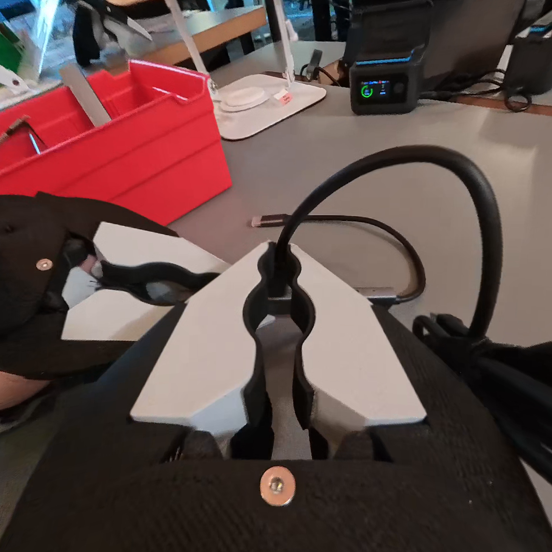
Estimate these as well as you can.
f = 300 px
Q1. What's the distance from my viewpoint to the red bin at (x=137, y=155)? Use cm.
A1. 24.5

Q2. Which is the more distant of point (x=361, y=262) and point (x=368, y=106)?
A2. point (x=368, y=106)

Q3. What's the camera depth reading for point (x=457, y=337)? Use cm.
A3. 11.1

